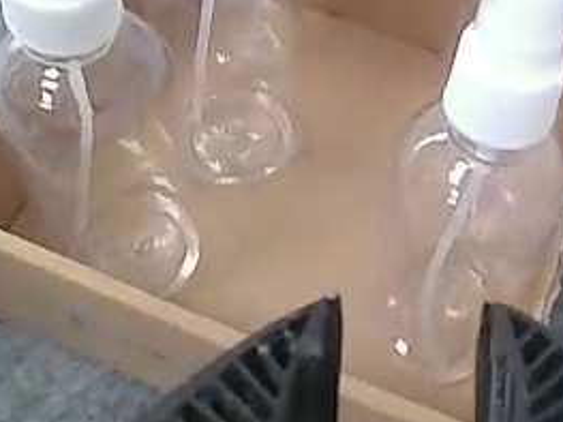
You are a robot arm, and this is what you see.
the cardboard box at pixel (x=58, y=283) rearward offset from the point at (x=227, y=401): 0.162 meters.
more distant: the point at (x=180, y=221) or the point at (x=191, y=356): The point at (x=180, y=221).
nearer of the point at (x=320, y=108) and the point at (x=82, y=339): The point at (x=82, y=339).
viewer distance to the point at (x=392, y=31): 0.372 meters.
